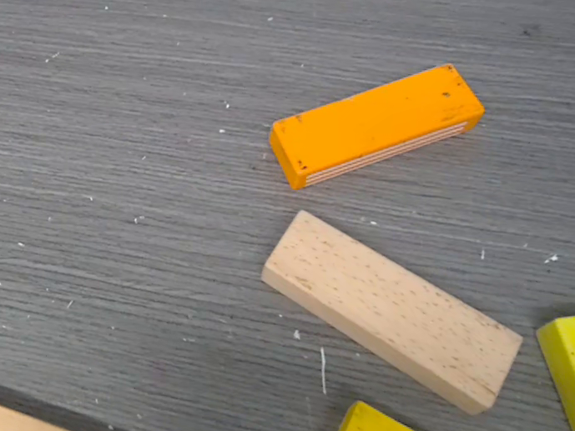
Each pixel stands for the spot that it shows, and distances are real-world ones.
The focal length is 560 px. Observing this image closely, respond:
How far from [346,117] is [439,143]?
45mm

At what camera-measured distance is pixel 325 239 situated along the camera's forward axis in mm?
238

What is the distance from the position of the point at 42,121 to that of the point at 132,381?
133 millimetres

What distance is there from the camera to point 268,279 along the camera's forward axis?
9.28 inches

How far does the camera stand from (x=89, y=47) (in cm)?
28.8

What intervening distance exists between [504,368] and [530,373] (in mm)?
22

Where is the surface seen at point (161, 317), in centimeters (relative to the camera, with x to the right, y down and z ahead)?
(-5.3, 4.0, 22.7)

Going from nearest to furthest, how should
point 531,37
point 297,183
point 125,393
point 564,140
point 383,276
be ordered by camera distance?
point 125,393 < point 383,276 < point 297,183 < point 564,140 < point 531,37

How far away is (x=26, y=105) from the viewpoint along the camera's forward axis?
265mm

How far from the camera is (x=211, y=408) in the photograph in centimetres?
21.4

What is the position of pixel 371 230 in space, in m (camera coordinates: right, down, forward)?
(0.032, 0.007, 0.259)

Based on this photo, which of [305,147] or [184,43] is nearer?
[305,147]

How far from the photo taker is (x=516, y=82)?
30.6 centimetres

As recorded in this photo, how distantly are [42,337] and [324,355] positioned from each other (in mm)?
115

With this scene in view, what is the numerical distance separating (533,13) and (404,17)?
6.1 centimetres

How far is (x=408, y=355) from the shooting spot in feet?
0.725

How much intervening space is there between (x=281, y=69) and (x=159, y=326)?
139 millimetres

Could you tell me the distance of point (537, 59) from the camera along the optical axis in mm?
313

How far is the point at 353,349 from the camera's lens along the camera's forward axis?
233 mm

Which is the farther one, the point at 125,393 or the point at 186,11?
the point at 186,11

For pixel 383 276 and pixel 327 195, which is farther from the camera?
pixel 327 195

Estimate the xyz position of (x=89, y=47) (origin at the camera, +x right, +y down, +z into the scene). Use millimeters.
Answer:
(-107, -85, 288)

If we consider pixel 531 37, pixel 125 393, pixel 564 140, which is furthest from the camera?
pixel 531 37
